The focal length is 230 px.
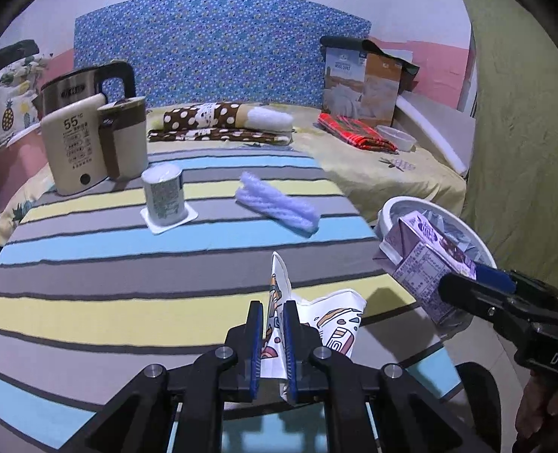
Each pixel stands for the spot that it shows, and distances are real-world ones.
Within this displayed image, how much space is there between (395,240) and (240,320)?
12.8 centimetres

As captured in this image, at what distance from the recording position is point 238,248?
234 mm

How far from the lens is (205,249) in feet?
0.74

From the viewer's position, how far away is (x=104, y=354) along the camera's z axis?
0.12 meters

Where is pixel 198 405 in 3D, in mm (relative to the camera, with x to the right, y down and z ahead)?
(-22, 49, 47)

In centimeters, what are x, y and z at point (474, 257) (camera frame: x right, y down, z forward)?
(37.1, 4.7, 32.1)

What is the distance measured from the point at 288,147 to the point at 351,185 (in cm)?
24.0

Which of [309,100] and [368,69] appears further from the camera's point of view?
[309,100]

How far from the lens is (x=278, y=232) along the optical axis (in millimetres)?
263

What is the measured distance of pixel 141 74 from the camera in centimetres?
96.5

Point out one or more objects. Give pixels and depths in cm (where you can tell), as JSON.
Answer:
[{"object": "yogurt cup", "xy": [163, 196], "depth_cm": 22.6}, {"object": "carton", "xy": [424, 270], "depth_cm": 11.8}, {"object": "beige kettle", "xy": [85, 149]}, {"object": "lilac fluffy roll", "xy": [280, 202], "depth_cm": 26.8}, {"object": "red cloth", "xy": [356, 134], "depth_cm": 87.0}, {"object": "bin", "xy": [402, 204], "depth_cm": 37.6}]

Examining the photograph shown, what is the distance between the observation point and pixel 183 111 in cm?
67.5

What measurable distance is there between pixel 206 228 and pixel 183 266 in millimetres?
60

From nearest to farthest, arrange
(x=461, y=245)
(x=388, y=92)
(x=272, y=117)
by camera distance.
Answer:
1. (x=461, y=245)
2. (x=272, y=117)
3. (x=388, y=92)

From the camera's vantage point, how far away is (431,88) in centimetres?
96.6

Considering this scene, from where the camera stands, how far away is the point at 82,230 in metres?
0.22

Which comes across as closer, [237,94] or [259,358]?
[259,358]

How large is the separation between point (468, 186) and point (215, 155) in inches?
41.59
